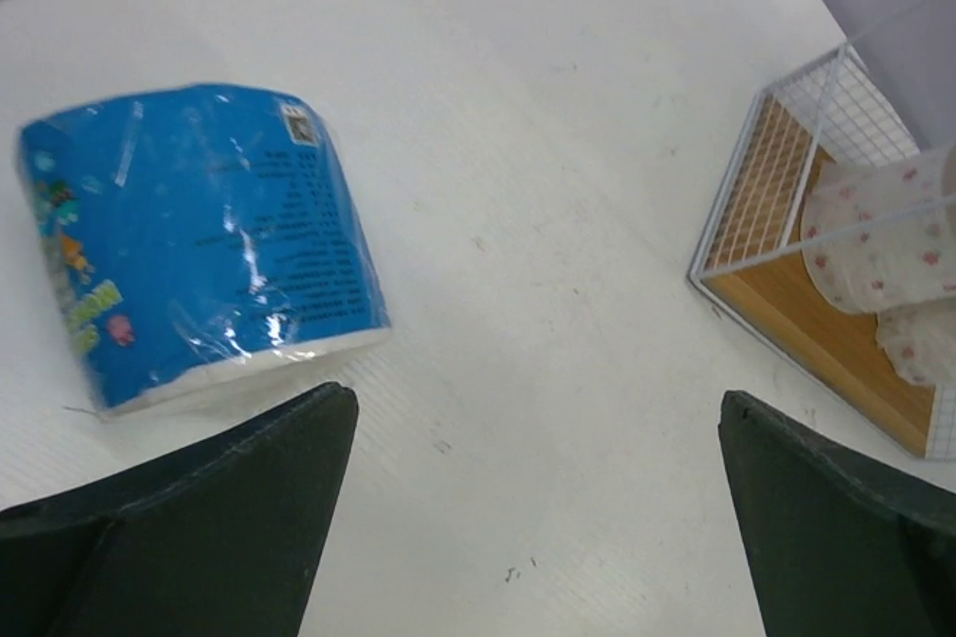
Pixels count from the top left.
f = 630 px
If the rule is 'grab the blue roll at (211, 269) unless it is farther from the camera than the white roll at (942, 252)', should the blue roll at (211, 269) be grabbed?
Yes
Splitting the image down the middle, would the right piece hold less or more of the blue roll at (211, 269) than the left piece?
Less
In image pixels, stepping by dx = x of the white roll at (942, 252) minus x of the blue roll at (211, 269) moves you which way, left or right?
Right
